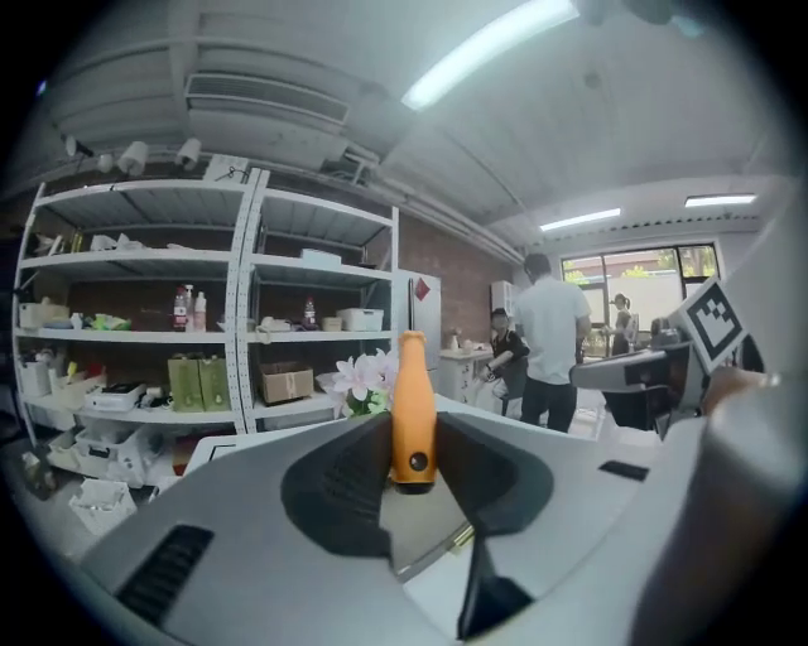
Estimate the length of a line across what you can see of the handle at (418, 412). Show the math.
Physical span ≈ 2.5 cm
Edge pixels: (390, 412), (436, 412)
Apparent span = 436 − 390 = 46 px
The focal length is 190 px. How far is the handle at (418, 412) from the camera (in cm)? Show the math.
Distance = focal length × physical span ÷ apparent span = 190 × 2.5 ÷ 46 = 10.3 cm
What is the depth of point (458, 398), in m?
2.01
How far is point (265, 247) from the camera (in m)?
1.32
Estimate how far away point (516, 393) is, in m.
1.51
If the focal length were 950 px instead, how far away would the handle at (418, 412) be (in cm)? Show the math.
Distance = focal length × physical span ÷ apparent span = 950 × 2.5 ÷ 46 = 51.6 cm
